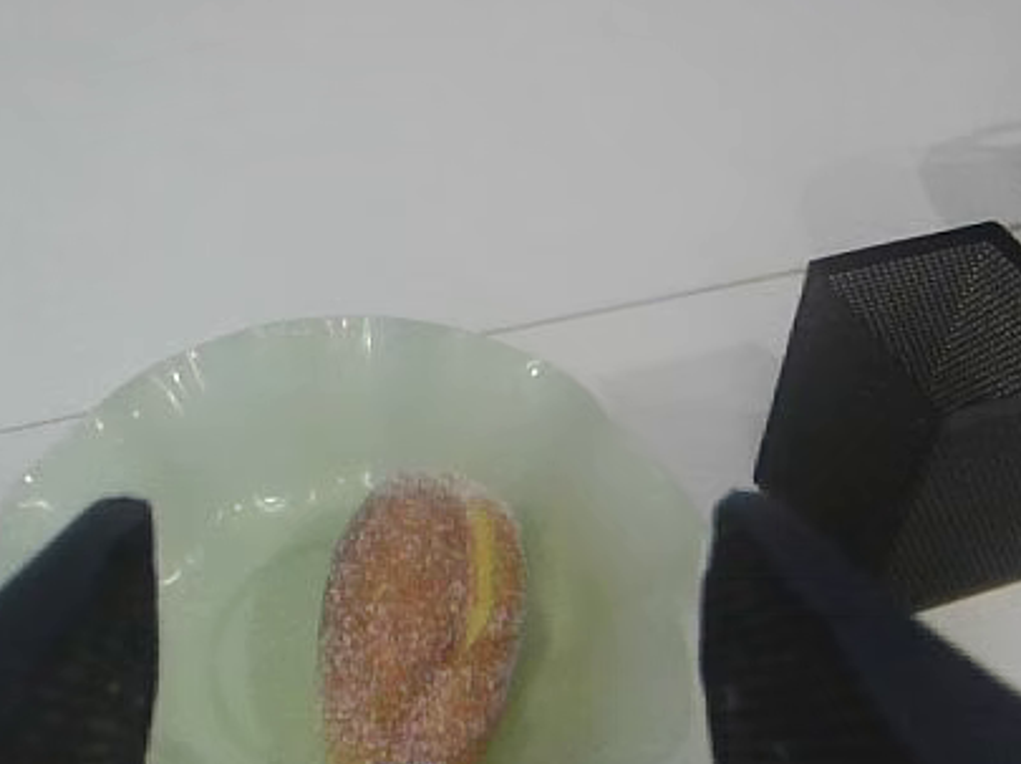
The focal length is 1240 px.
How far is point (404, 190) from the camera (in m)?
0.615
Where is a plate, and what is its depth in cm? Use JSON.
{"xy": [258, 437], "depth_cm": 45.1}
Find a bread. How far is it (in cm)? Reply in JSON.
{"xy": [424, 581], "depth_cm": 36.1}
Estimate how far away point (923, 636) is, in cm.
9.1
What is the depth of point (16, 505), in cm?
39.6
